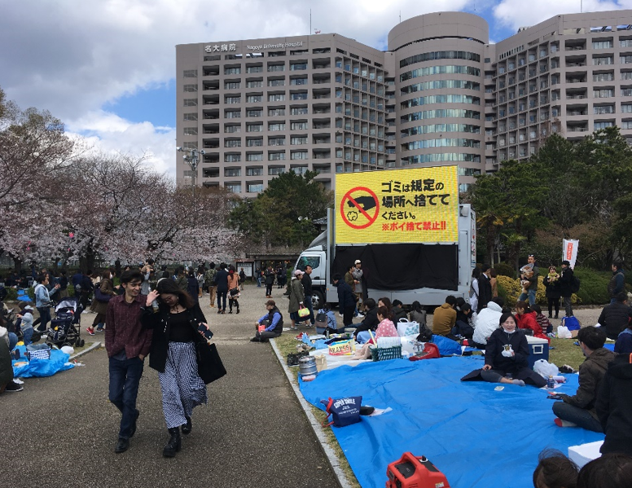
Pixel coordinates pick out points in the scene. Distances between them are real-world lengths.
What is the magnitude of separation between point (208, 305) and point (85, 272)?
1173 centimetres

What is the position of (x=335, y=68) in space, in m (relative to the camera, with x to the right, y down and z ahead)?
(2.61, -24.03, 68.00)

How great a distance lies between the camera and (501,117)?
71188 mm

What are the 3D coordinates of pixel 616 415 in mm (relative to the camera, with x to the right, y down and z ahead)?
(1906, 1088, 3152)

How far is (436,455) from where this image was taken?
436cm

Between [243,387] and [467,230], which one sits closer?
[243,387]

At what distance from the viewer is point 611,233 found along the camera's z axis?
24.7 metres

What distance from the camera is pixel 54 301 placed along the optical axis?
15750mm

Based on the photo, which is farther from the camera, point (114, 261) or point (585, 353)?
point (114, 261)

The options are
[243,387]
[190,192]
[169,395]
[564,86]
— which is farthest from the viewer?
[564,86]

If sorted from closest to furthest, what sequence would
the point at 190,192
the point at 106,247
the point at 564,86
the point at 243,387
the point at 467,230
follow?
the point at 243,387, the point at 467,230, the point at 106,247, the point at 190,192, the point at 564,86

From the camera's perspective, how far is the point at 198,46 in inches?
2795

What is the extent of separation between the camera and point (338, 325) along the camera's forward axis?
1408 cm

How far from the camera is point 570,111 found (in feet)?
212

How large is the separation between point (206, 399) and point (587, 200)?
33.7 m

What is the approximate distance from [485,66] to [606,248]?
178 ft

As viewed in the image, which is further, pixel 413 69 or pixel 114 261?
pixel 413 69

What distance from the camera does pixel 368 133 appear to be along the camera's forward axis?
71.2 metres

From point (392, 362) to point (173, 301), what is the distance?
4764mm

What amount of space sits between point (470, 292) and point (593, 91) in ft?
205

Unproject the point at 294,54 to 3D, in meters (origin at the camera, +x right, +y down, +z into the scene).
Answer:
(-3.00, -26.38, 69.19)

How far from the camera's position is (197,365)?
4840mm

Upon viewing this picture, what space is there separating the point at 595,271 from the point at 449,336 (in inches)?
633
